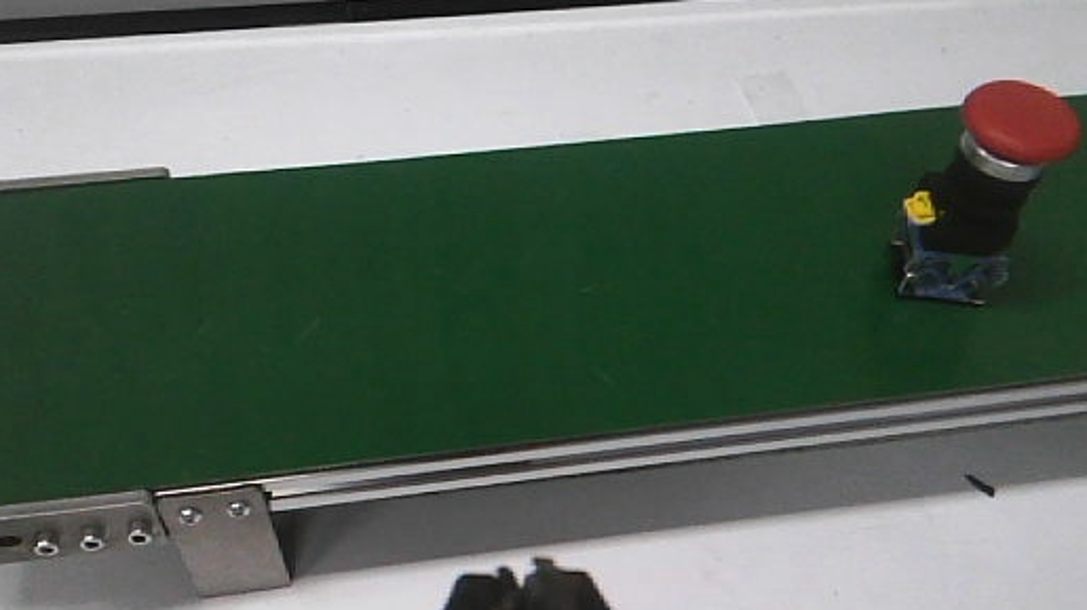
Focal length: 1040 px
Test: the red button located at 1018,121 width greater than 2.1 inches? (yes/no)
no
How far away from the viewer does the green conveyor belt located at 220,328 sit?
15 inches
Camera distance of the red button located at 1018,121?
14 inches
